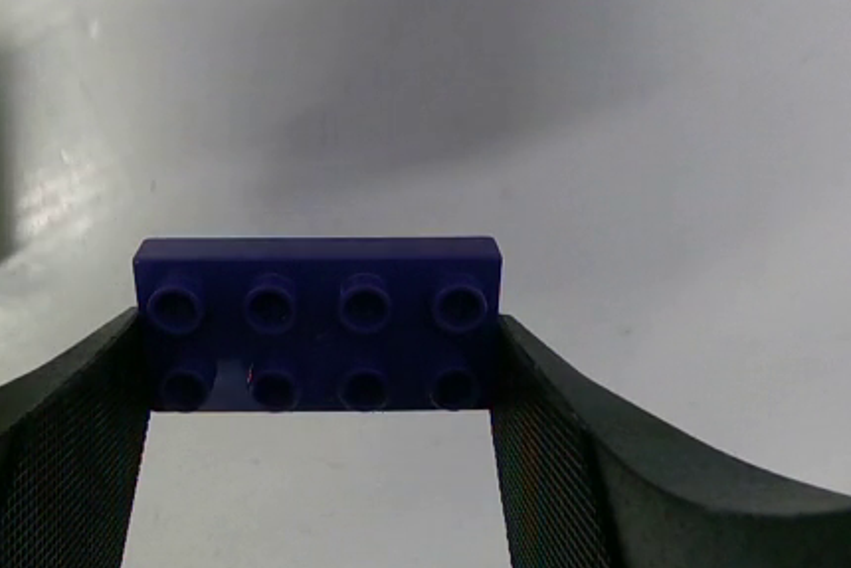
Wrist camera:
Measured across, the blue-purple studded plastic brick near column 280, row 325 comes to 3.0 cm.
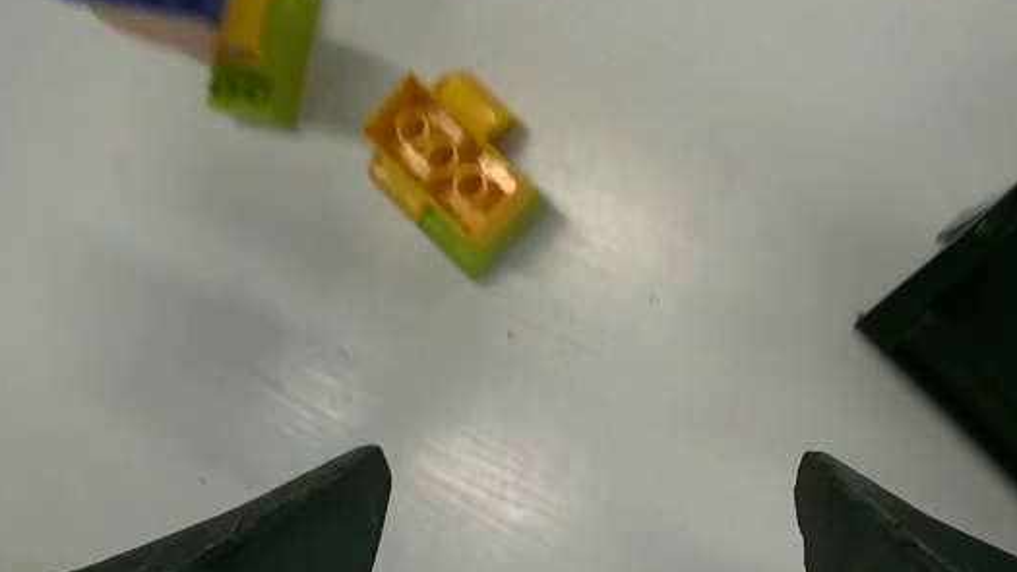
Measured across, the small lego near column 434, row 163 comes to 7.0 cm.
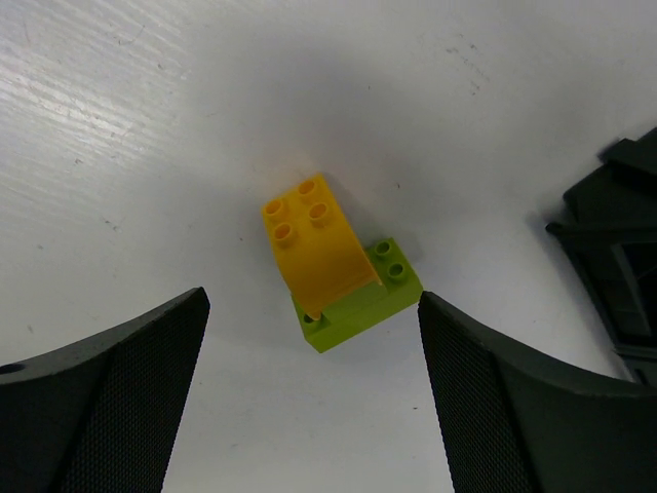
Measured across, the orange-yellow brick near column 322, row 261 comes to 3.1 cm.
